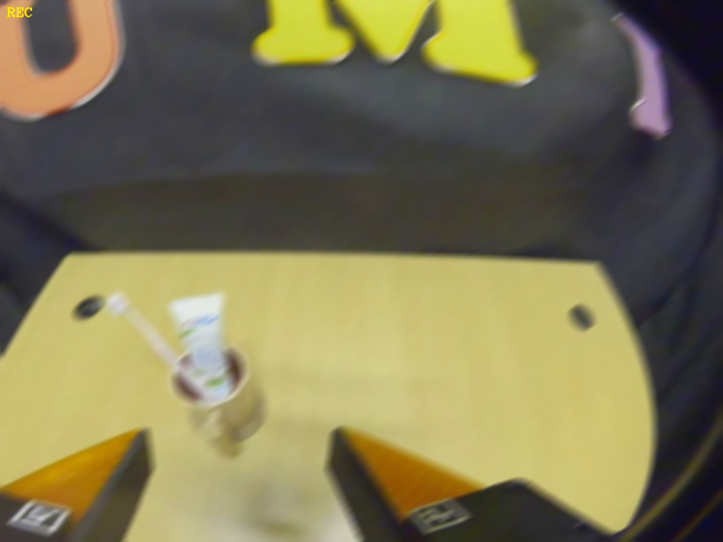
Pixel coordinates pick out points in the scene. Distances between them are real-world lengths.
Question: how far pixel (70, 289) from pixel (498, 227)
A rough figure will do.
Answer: The distance separating pixel (70, 289) and pixel (498, 227) is roughly 786mm.

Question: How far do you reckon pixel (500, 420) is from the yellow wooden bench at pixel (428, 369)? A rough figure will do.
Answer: Measured in 3D, the distance from pixel (500, 420) to the yellow wooden bench at pixel (428, 369) is 136mm.

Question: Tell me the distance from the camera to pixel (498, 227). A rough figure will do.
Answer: The estimated depth of pixel (498, 227) from the camera is 560mm.

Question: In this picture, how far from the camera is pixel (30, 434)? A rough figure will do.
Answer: Pixel (30, 434) has a depth from the camera of 256mm.

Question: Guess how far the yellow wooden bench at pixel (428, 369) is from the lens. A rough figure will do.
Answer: The range from the camera to the yellow wooden bench at pixel (428, 369) is 449mm.

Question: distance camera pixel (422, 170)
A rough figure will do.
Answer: The scene depth at pixel (422, 170) is 469mm.

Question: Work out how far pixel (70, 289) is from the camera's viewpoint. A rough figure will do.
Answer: From the lens, pixel (70, 289) is about 472mm away.

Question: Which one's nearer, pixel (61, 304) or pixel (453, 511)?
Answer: Between pixel (61, 304) and pixel (453, 511), the one more in the foreground is pixel (453, 511).

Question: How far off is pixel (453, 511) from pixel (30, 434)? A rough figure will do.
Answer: A straight line from pixel (30, 434) to pixel (453, 511) would be 533mm long.

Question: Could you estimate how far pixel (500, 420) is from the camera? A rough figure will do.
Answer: The distance from the camera to pixel (500, 420) is 399mm.

